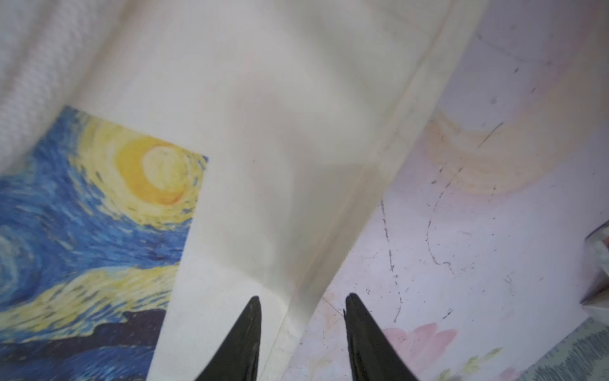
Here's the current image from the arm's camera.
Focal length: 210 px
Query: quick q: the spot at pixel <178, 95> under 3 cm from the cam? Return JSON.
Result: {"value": false}
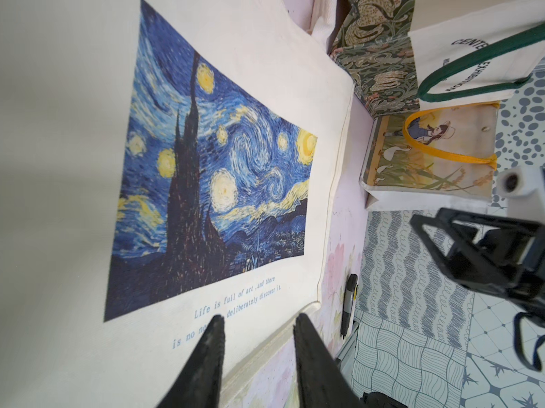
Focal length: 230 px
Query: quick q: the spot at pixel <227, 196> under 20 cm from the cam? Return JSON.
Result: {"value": true}
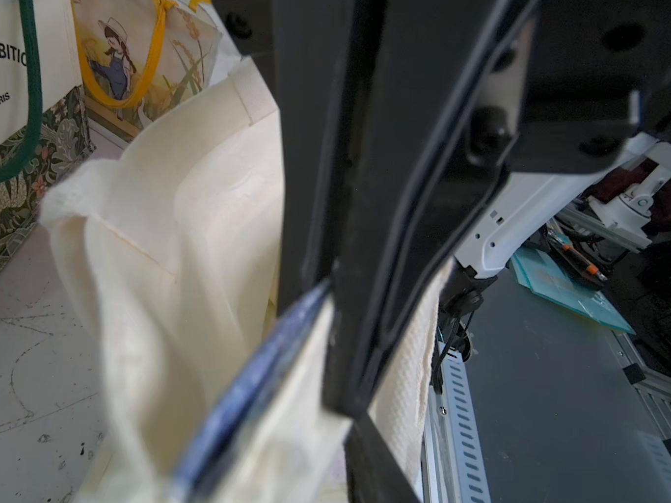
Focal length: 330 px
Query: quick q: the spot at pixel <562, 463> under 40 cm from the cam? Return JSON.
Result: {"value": false}
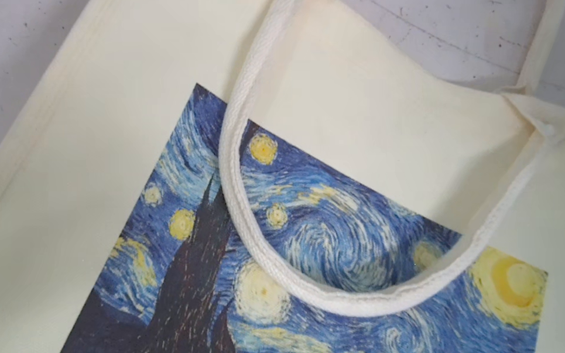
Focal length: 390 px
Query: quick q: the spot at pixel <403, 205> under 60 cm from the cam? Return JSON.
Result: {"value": true}
